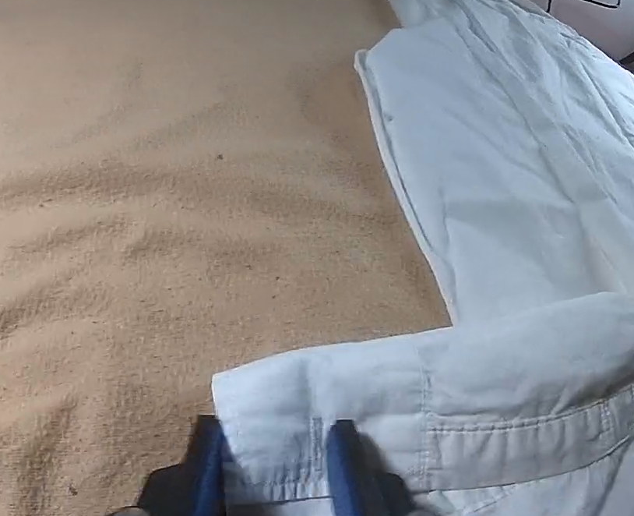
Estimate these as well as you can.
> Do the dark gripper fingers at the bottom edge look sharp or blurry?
Blurry
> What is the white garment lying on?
A tan cloth
> How far do you reckon the white shirt located at x=573, y=231 is from the tan towel located at x=106, y=231 (cm)?
20.6 centimeters
> What's the range from the camera to the tan towel located at x=106, y=231 (cm)?
14.4 centimeters
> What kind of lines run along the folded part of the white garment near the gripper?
Stitched seams
